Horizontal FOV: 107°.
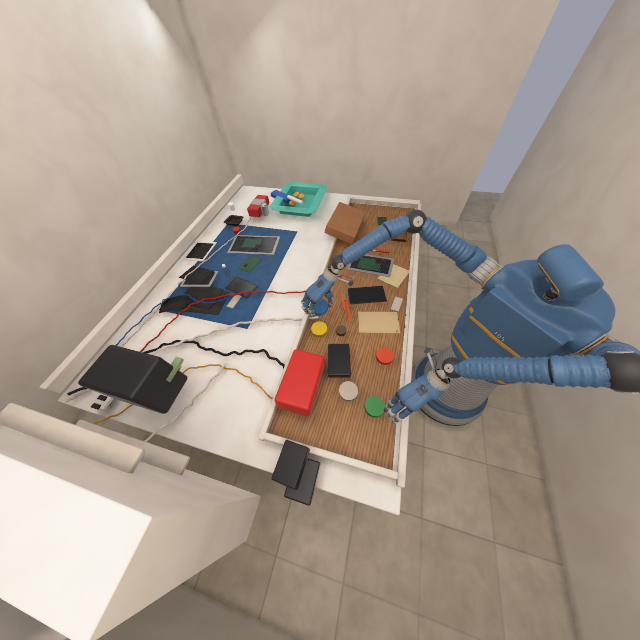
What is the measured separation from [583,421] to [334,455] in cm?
162.8

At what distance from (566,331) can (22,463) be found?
177.8cm

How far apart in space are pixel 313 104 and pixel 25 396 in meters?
3.81

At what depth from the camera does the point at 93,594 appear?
413mm

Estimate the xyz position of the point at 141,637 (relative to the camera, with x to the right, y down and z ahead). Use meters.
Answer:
(-0.791, 1.407, 1.048)

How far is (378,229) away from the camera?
1.16m

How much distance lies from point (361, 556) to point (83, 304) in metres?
2.87

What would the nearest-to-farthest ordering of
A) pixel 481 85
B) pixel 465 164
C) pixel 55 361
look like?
pixel 55 361
pixel 481 85
pixel 465 164

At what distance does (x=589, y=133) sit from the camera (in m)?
1.89

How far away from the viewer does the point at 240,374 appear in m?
1.52

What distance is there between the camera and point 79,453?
795mm

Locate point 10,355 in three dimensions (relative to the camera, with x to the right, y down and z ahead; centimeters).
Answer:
(-216.5, 24.8, 165.4)

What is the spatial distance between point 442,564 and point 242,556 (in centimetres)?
128.5

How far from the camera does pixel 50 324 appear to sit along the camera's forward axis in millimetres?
1832

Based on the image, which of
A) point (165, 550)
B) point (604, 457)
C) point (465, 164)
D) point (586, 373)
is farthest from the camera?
point (465, 164)

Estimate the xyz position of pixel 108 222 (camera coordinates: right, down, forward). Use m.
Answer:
(-1.867, -0.860, 2.086)

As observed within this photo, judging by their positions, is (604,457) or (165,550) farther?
(604,457)

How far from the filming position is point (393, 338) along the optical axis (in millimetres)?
1597

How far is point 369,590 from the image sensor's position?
144.3 centimetres

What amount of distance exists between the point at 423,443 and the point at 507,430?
0.69 meters

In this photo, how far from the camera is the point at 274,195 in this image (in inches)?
101.53

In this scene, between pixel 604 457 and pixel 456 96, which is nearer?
pixel 604 457

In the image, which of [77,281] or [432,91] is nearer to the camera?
[77,281]
